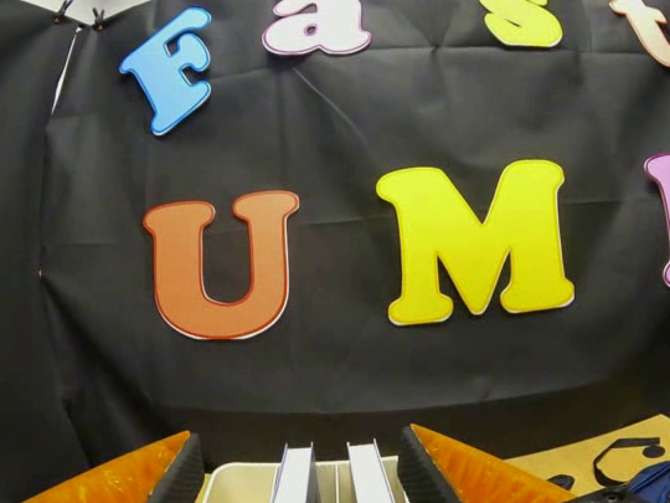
- camera to the spot at (467, 91) distance pls
A: 60.8 centimeters
B: 485.2 centimeters
C: 242.8 centimeters
D: 121.4 centimeters
- A
- camera to the spot at (572, 231) distance pls
A: 58.5 centimeters
B: 31.9 centimeters
C: 17.4 centimeters
- A
- camera to the spot at (616, 329) distance pls
A: 57.5 centimeters
B: 31.6 centimeters
C: 104.5 centimeters
D: 190.0 centimeters
- A
- camera to the spot at (326, 26) distance pls
A: 120.7 centimeters
B: 64.6 centimeters
C: 34.6 centimeters
- B
- camera to the spot at (151, 82) distance pls
A: 67.2 centimeters
B: 43.2 centimeters
- A
- camera to the spot at (485, 35) distance pls
A: 60.8 centimeters
B: 42.0 centimeters
C: 20.1 centimeters
D: 29.0 centimeters
- A
